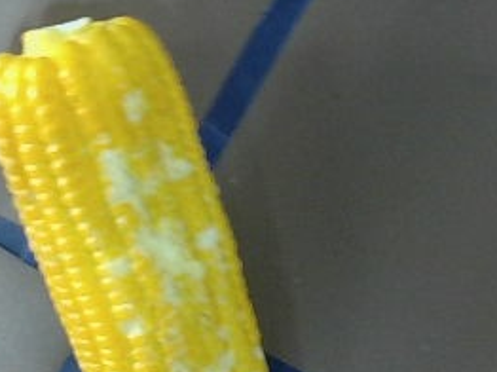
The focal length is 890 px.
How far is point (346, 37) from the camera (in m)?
0.27
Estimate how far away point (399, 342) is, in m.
0.29
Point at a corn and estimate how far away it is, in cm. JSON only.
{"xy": [86, 114], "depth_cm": 22.5}
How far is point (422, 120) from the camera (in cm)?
27.7
